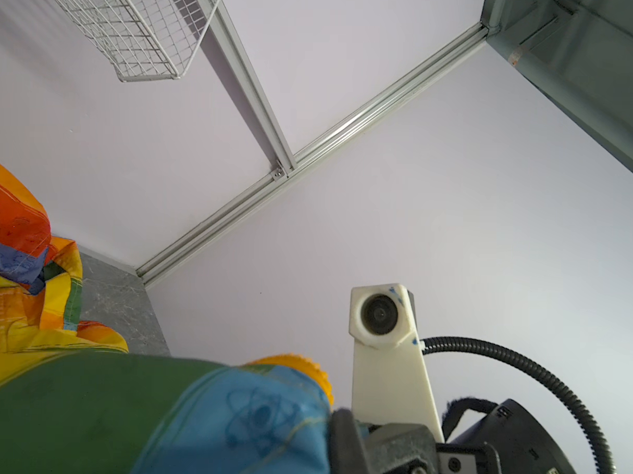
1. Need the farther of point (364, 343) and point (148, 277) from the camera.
Probably point (148, 277).
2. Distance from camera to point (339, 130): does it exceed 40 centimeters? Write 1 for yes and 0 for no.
1
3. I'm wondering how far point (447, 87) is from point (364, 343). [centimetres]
Somewhere around 81 centimeters.
